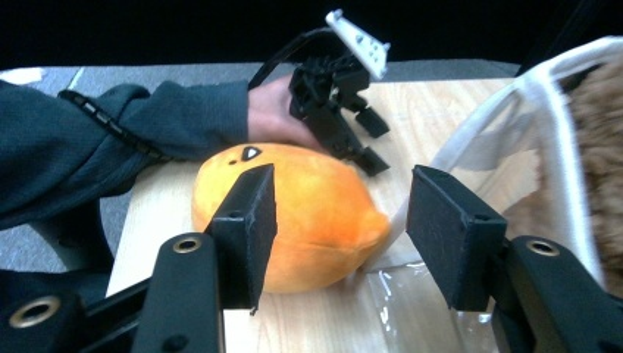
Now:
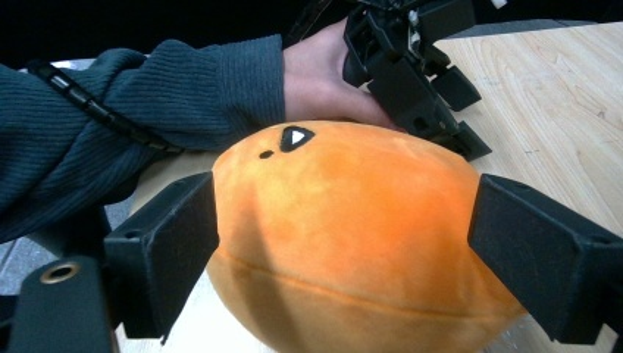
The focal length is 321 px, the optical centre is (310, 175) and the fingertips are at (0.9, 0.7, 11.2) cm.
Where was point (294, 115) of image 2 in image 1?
[254, 137]
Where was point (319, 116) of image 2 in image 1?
[271, 139]
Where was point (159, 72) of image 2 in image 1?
[160, 104]
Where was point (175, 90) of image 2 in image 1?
[171, 116]
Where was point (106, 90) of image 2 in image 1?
[121, 114]
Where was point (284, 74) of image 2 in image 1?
[248, 109]
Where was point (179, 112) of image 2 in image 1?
[173, 132]
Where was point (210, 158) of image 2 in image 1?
[191, 165]
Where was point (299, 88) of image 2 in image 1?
[258, 119]
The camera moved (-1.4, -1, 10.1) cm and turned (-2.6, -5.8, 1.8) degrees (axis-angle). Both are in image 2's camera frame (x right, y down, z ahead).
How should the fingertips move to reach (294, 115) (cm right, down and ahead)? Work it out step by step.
Same point in image 1: (254, 137)
Lens distortion: small
Without the rotation = (254, 137) rotated by (2.6, 5.8, -1.8) degrees = (285, 124)
Shift in x = 285 - 294 = -9 px, too small to triangulate
Depth by eye ≈ 22.8 cm
Right of the camera = (x - centre x) · depth / focal length = (294 - 310) · 22.8 / 321 = -1.1 cm
Down from the camera = (y - centre y) · depth / focal length = (115 - 175) · 22.8 / 321 = -4.3 cm
Offset = (right, down, depth) - fingertips = (-1.1, -4.3, 22.8) - (0.9, 0.7, 11.2) = (-2.0, -5.0, 11.6) cm
Between the fingers? no
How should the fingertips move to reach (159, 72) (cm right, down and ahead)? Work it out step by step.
Same point in image 1: (160, 104)
Lens distortion: small
Without the rotation = (160, 104) rotated by (2.6, 5.8, -1.8) degrees = (194, 96)
Shift in x = 194 - 159 = 35 px
Pixels from centre = 194 - 310 = -116 px
Depth = (focal length · move right - pixels from centre · move ahead) / shift = (321 · (-1.4) - (-116) · 10.1) / 35 = (-449.4 - (-1171.6)) / 35 = 722.2 / 35 = 20.6 cm
Right of the camera = (x - centre x) · depth / focal length = (159 - 310) · 20.6 / 321 = -9.7 cm
Down from the camera = (y - centre y) · depth / focal length = (72 - 175) · 20.6 / 321 = -6.6 cm
Offset = (right, down, depth) - fingertips = (-9.7, -6.6, 20.6) - (0.9, 0.7, 11.2) = (-10.6, -7.3, 9.4) cm
Between the fingers? no
